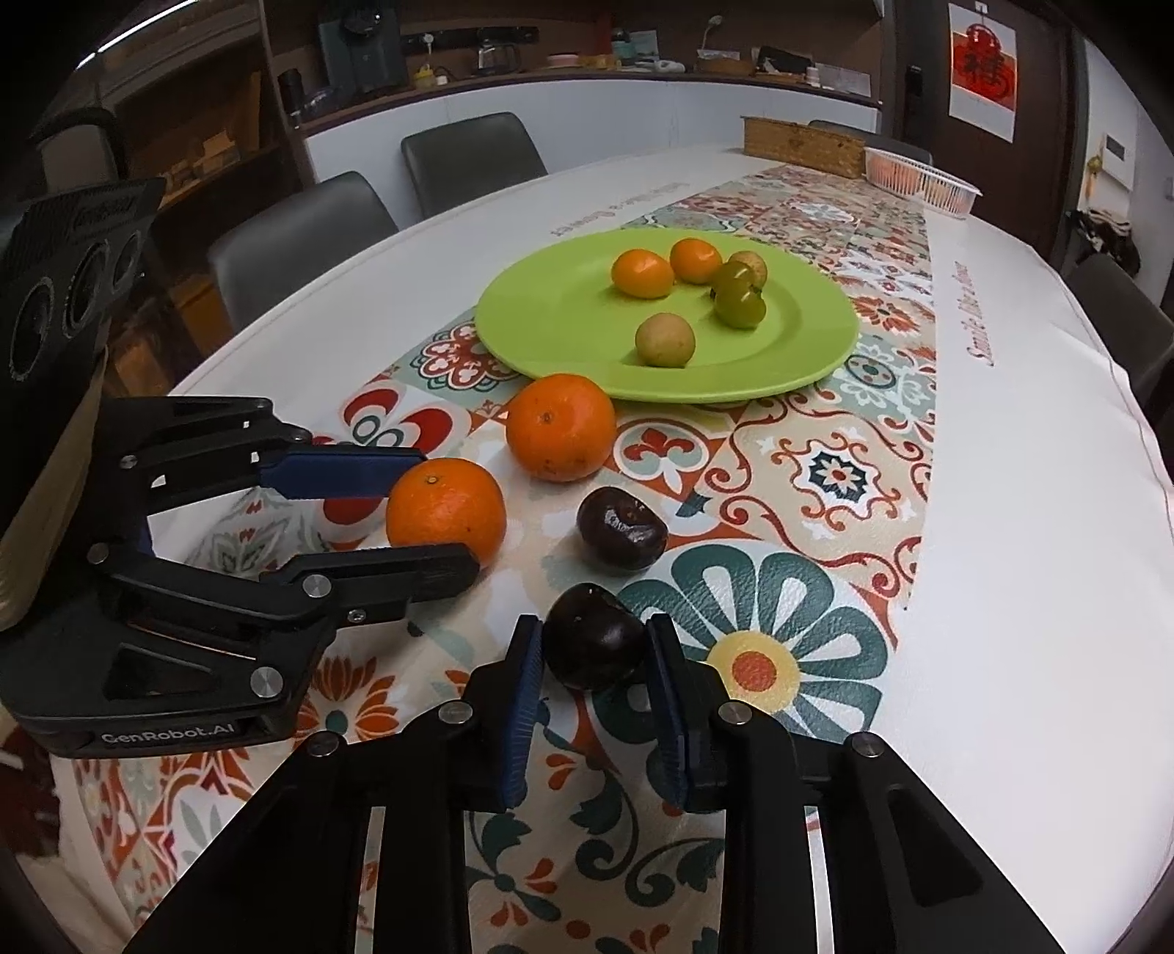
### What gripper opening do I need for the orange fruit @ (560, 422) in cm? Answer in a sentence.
It measures about 3.9 centimeters.

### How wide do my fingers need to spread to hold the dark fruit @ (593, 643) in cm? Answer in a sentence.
My estimate is 2.6 centimeters.

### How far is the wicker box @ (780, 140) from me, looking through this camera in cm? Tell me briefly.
Somewhere near 64.0 centimeters.

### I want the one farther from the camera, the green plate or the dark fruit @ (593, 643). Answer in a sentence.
It's the green plate.

